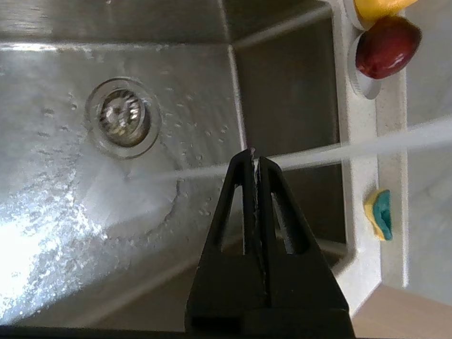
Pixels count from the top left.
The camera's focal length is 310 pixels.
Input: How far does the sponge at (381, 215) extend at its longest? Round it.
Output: Measured along its longest side, the sponge at (381, 215) is about 0.09 metres.
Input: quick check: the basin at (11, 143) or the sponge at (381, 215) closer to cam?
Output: Between the basin at (11, 143) and the sponge at (381, 215), the one that comes first in depth is the basin.
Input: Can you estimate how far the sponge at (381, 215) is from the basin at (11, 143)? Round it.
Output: Straight-line distance, the basin at (11, 143) to the sponge at (381, 215): 0.57 metres.
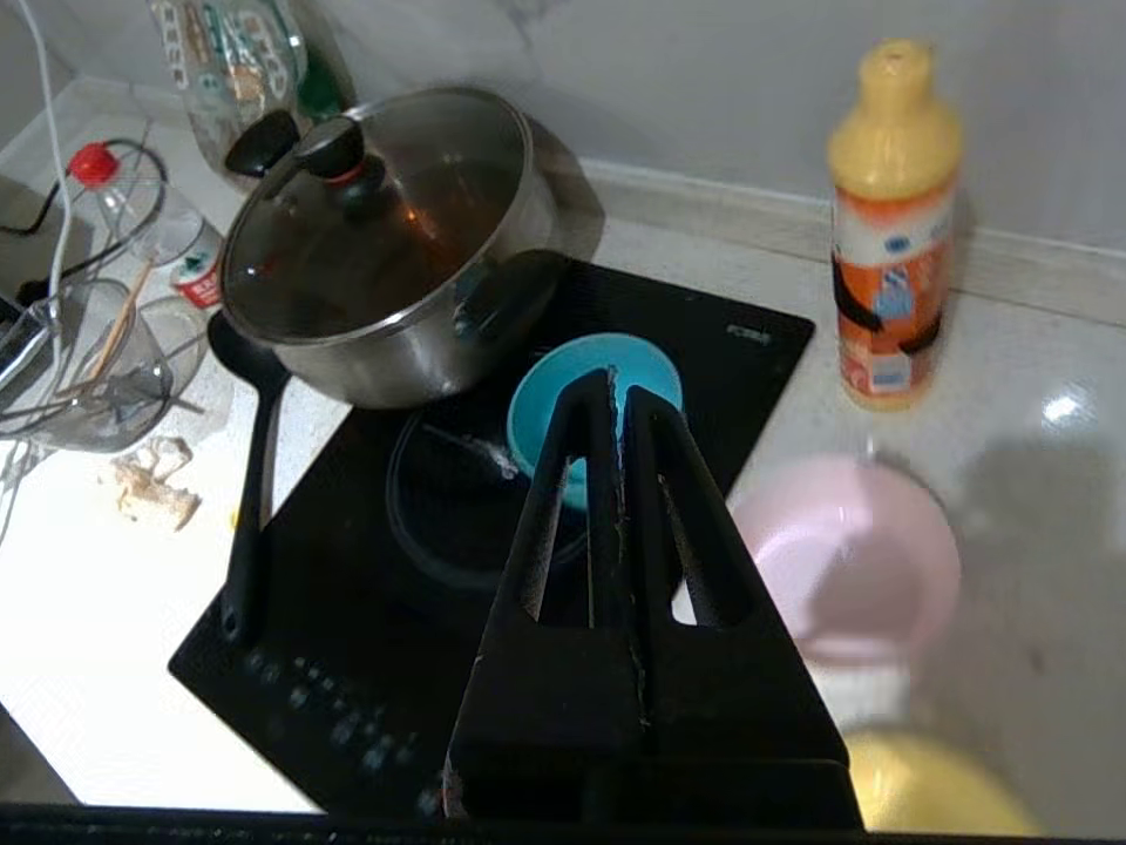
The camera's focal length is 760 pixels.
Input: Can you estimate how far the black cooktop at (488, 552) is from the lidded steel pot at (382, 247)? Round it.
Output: Straight-line distance, the lidded steel pot at (382, 247) to the black cooktop at (488, 552): 0.24 metres.
